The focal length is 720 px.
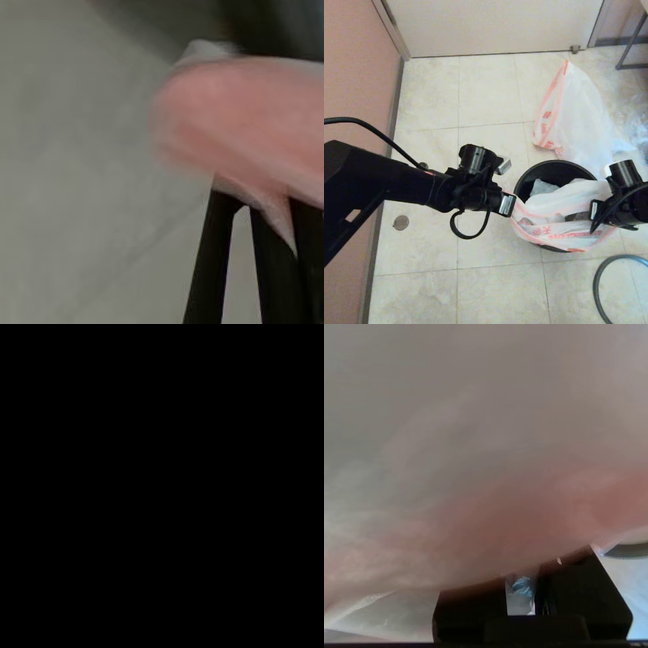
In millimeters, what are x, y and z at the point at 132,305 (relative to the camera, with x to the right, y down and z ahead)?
(-18, 89, 444)

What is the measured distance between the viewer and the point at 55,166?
1.322 feet

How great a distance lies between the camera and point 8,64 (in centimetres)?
37.8

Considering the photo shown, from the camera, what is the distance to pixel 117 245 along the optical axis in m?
0.429

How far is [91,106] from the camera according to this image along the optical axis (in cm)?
40.0

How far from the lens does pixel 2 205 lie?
398 mm

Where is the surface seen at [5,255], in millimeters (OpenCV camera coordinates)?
(-86, 52, 405)

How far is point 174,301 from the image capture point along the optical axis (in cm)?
45.6

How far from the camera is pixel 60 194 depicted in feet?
1.338

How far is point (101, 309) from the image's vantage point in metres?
0.437

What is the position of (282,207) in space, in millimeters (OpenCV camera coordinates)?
(15, 6, 88)

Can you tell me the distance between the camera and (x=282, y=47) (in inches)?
3.61
